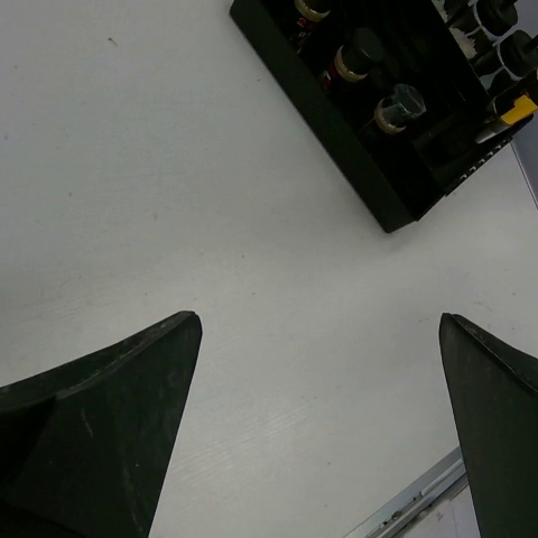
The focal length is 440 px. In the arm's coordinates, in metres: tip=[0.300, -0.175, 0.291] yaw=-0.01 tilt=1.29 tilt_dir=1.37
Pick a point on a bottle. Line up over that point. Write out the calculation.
Bottle: at (353, 61)
Spot straight below the gripper: (151, 387)
Offset right in the image ~ 0.132 m
Offset up in the image ~ 0.329 m
Image right, in the arm's axes = (cos(yaw), sin(yaw)) = (cos(-0.01), sin(-0.01)) = (1.000, -0.010)
Image up, in the arm's axes = (-sin(yaw), cos(yaw)) = (0.010, 1.000)
Move = offset right * image right + offset up * image up = 0.132 * (1.000, -0.010) + 0.329 * (0.010, 1.000) = (0.135, 0.328) m
Goal = tip + move = (0.300, -0.175) + (0.135, 0.328) = (0.435, 0.153) m
Length of the move = sqrt(0.135**2 + 0.328**2) = 0.355 m
Lined up to begin with (within 0.02 m)? 0.355 >= 0.02, so no
